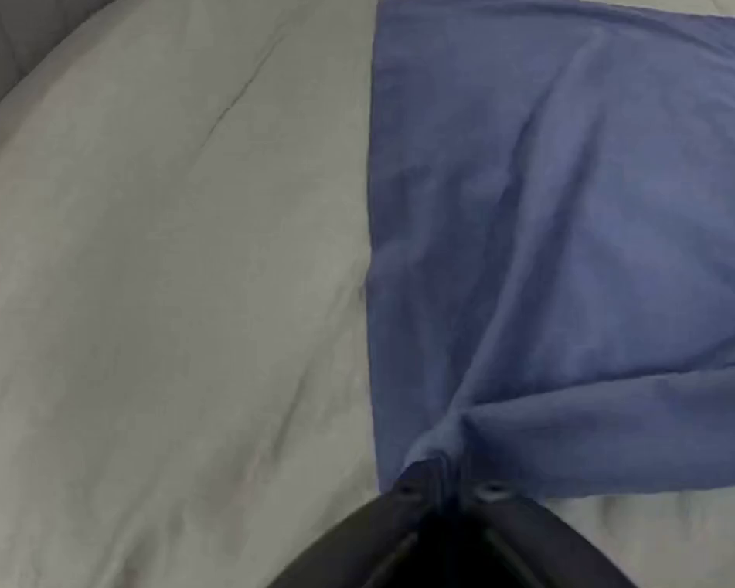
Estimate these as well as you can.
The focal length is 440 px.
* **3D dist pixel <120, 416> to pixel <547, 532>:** 188 mm
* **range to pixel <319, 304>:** 195 mm
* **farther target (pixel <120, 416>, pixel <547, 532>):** pixel <120, 416>
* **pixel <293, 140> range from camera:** 266 mm
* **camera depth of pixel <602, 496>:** 136 mm
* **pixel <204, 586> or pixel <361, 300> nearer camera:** pixel <204, 586>
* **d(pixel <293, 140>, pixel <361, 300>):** 132 mm
